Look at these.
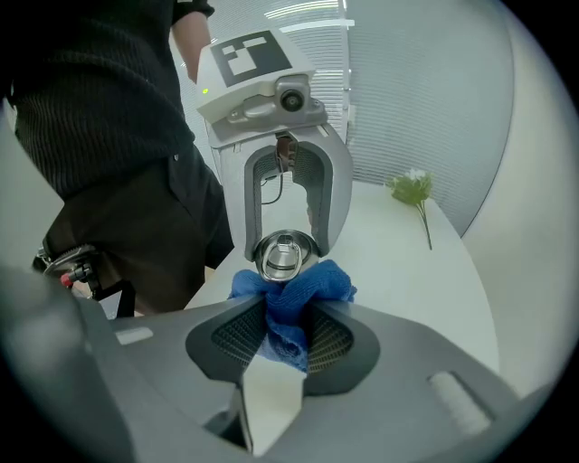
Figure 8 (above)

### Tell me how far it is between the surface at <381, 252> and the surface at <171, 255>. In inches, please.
16.7

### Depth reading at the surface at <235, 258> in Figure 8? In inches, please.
10.9

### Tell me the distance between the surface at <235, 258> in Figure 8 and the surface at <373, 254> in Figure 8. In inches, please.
11.7

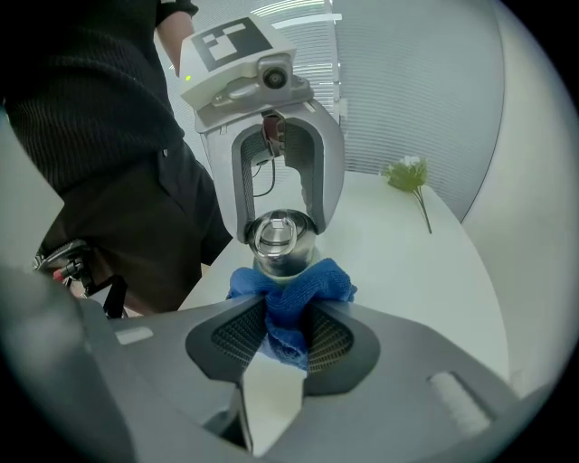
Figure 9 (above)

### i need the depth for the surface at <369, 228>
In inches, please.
11.3

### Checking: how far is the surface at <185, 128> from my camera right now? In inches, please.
36.2

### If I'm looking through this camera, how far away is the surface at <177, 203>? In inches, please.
8.2

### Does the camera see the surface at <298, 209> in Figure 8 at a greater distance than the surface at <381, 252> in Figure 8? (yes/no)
yes

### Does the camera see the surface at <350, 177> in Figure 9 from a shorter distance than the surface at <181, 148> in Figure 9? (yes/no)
no

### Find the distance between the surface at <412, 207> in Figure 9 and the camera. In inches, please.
12.7

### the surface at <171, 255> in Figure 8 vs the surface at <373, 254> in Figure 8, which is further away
surface at <373, 254> in Figure 8

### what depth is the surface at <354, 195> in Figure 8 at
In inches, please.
17.9

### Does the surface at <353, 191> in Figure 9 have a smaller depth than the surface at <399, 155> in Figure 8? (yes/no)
yes

